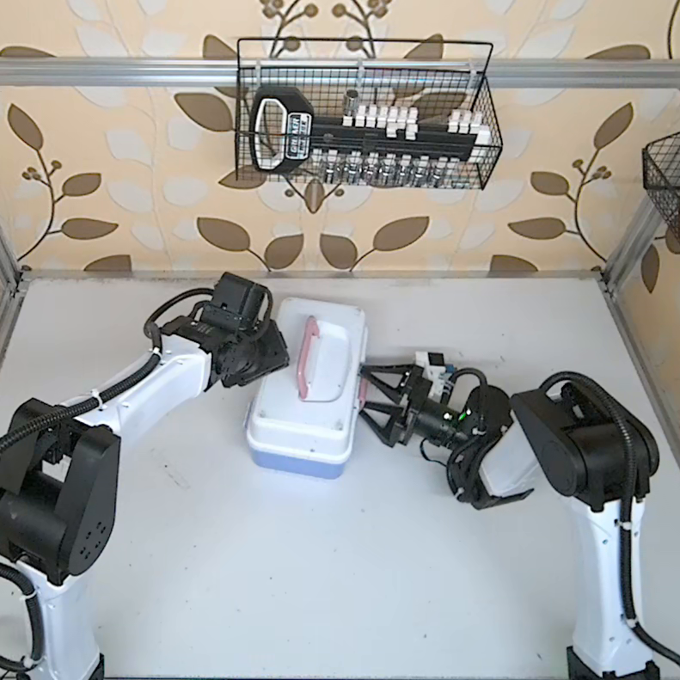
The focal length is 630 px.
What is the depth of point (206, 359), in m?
0.66
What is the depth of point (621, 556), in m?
0.63
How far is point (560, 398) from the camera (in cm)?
71.0
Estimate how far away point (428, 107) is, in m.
0.97
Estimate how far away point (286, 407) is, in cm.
90.1
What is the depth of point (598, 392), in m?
0.68
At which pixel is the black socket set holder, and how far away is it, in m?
(363, 143), 0.851 m
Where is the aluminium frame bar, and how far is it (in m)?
(218, 75), 0.914 m
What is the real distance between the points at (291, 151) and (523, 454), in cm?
49.3
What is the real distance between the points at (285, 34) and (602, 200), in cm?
63.3
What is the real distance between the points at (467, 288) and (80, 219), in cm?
73.9
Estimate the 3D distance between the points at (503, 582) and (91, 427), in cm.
65.1
